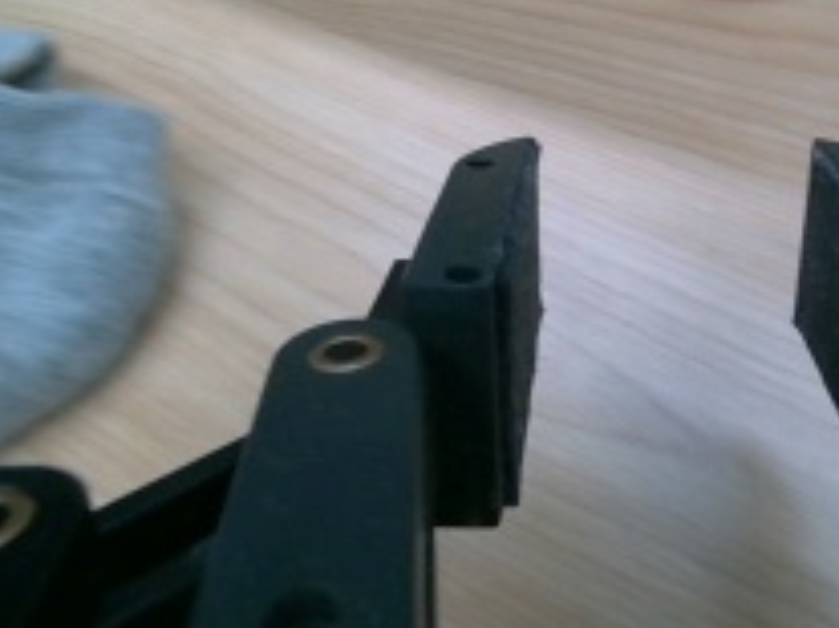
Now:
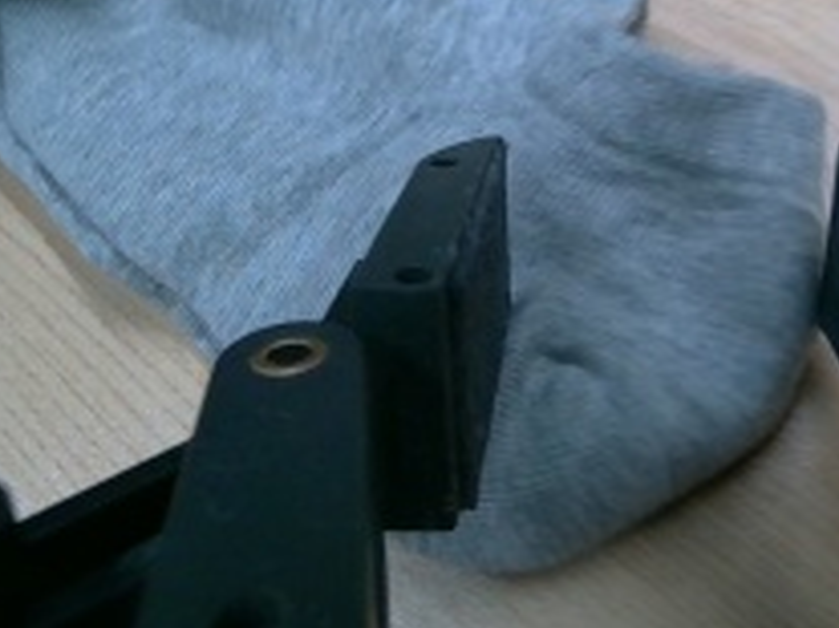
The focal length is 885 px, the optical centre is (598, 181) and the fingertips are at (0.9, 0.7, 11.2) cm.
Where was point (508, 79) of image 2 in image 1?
out of view
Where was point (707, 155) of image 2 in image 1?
[43, 163]
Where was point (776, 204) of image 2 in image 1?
[99, 195]
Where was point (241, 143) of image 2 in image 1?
out of view
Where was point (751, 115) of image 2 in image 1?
[75, 127]
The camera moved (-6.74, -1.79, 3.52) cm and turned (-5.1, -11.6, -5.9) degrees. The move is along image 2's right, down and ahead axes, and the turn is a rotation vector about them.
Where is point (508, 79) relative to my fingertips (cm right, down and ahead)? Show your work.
In image 1: out of view, so can't triangulate
Depth ≈ 12.2 cm
Right of the camera = (x - centre x) · depth / focal length = (508 - 598) · 12.2 / 885 = -1.2 cm
Down from the camera = (y - centre y) · depth / focal length = (79 - 181) · 12.2 / 885 = -1.4 cm
Offset = (right, down, depth) - fingertips = (-1.2, -1.4, 12.2) - (0.9, 0.7, 11.2) = (-2.1, -2.1, 1.0) cm
Between the fingers? no
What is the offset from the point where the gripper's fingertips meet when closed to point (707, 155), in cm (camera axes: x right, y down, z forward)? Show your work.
In image 1: (43, 163)
Lens distortion: small
Without the rotation = (43, 163) rotated by (5.1, 11.6, 5.9) degrees = (272, 46)
Parallax in x = 272 - 707 = -435 px
Pixels from centre = 272 - 598 = -326 px
Depth = (focal length · move right - pixels from centre · move ahead) / parallax = (885 · (-6.74) - (-326) · 3.52) / (-435) = (-5964.9 - (-1147.52)) / (-435) = -4817.38 / (-435) = 11.1 cm
Right of the camera = (x - centre x) · depth / focal length = (707 - 598) · 11.1 / 885 = 1.4 cm
Down from the camera = (y - centre y) · depth / focal length = (155 - 181) · 11.1 / 885 = -0.3 cm
Offset = (right, down, depth) - fingertips = (1.4, -0.3, 11.1) - (0.9, 0.7, 11.2) = (0.5, -1.0, -0.1) cm
Between the fingers? yes
